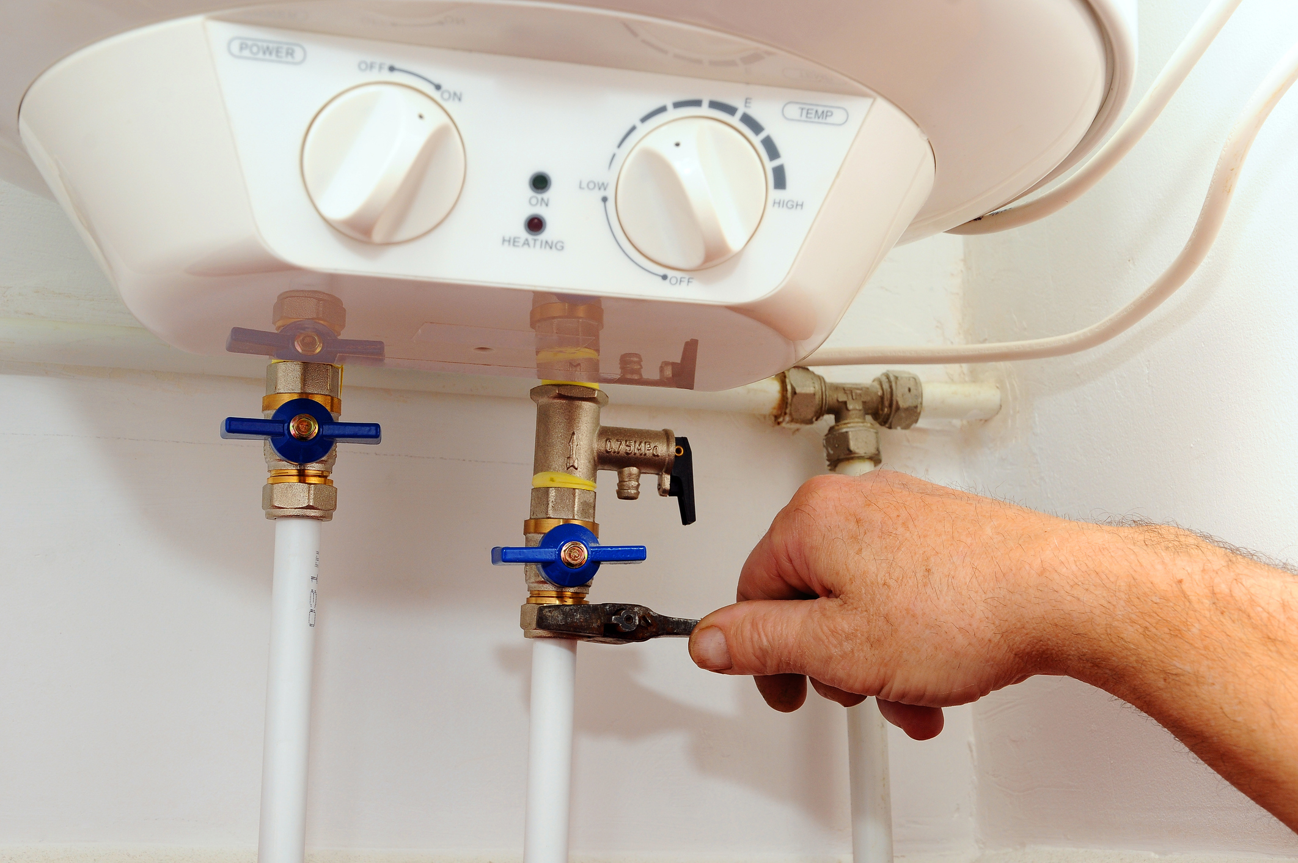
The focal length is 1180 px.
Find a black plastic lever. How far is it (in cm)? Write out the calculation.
Location: (683, 481)
Edge pixels: (682, 438), (685, 523)
Apparent size = √((685 − 682)² + (523 − 438)²) = 85 px
Physical size ≈ 3.4 cm
Distance = focal length × physical size / apparent size = 1180 × 3.4 / 85 = 47.2 cm
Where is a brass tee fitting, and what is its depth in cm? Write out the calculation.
Location: (852, 410)
Edge pixels: (783, 407), (922, 411)
Apparent size = √((922 − 783)² + (411 − 407)²) = 139 px
Physical size ≈ 6.7 cm
Distance = focal length × physical size / apparent size = 1180 × 6.7 / 139 = 56.9 cm
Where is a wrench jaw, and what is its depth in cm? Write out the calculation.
Location: (604, 622)
Edge pixels: (520, 619), (693, 627)
Apparent size = √((693 − 520)² + (627 − 619)²) = 173 px
Physical size ≈ 6.1 cm
Distance = focal length × physical size / apparent size = 1180 × 6.1 / 173 = 41.6 cm
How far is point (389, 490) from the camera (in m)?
0.532
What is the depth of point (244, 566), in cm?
51.0
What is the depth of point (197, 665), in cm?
49.8
